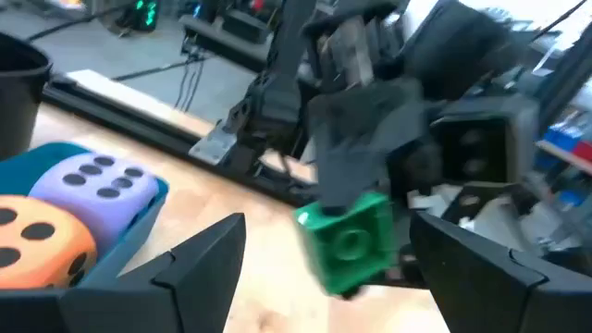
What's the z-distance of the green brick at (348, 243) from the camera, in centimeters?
12.0 cm

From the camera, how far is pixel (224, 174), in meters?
0.479 m

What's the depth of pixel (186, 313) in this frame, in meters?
0.064 m

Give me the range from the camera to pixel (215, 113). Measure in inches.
99.3 in

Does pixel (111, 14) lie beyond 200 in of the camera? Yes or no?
no

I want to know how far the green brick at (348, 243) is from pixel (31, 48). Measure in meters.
0.436 m

